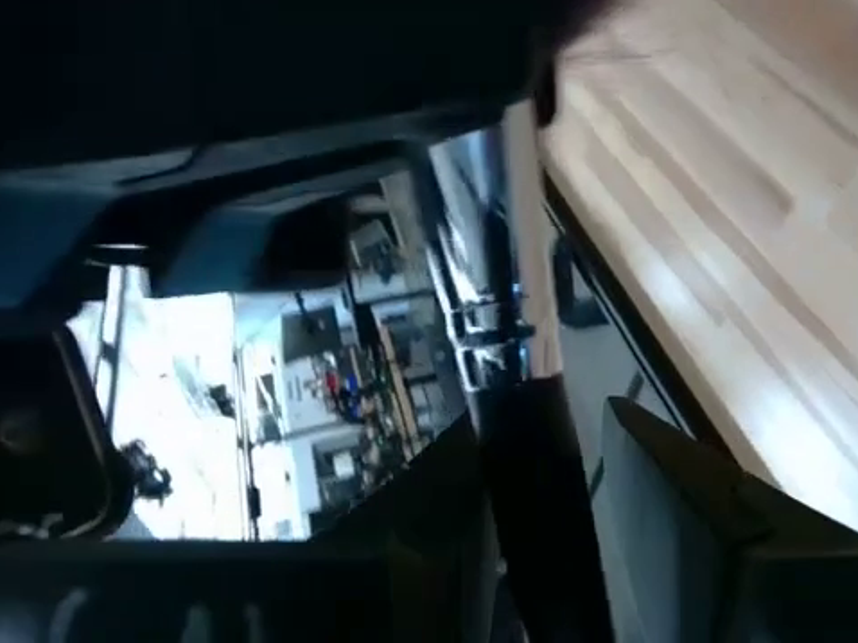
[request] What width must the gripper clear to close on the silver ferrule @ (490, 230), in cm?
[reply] 1.6
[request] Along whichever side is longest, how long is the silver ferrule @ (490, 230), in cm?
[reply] 3.3
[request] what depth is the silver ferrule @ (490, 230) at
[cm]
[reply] 7.4
